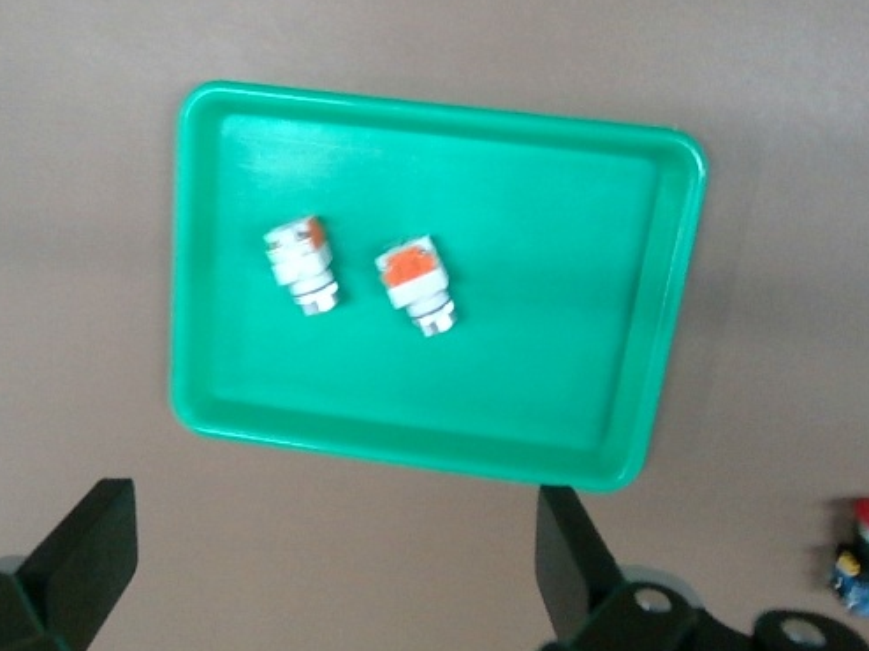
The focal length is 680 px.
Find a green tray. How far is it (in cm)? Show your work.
Location: (560, 220)
Edges: (172, 260), (676, 314)
Apparent span = sqrt((676 - 172)^2 + (314 - 260)^2) = 507 px
Actual span: about 33.9 cm
Depth = focal length * actual span / apparent span = 680 * 33.9 / 507 = 45.5 cm
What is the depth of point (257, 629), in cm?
56.4
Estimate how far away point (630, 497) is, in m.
0.505
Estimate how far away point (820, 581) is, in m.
0.508
